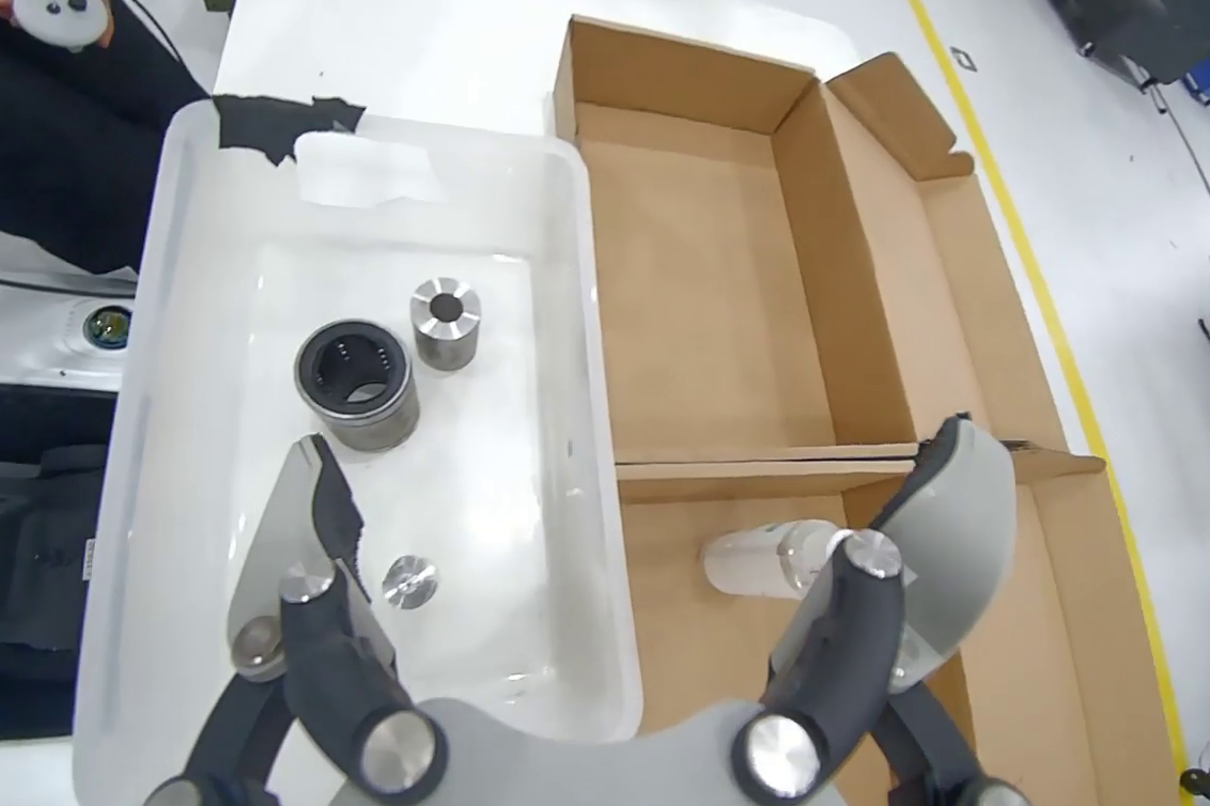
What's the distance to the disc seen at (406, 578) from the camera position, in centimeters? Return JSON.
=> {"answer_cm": 23.7}
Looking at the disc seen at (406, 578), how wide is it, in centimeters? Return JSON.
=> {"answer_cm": 2.5}
